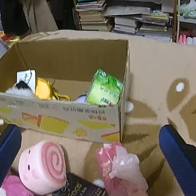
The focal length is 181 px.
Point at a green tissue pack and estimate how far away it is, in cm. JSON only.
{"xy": [104, 91], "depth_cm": 26.5}
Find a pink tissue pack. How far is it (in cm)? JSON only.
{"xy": [126, 186], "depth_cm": 20.5}
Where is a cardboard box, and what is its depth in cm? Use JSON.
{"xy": [62, 119], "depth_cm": 25.7}
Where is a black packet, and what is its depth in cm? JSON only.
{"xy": [79, 193], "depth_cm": 21.0}
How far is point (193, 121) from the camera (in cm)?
27.6
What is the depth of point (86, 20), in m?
1.218
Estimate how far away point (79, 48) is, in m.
0.339
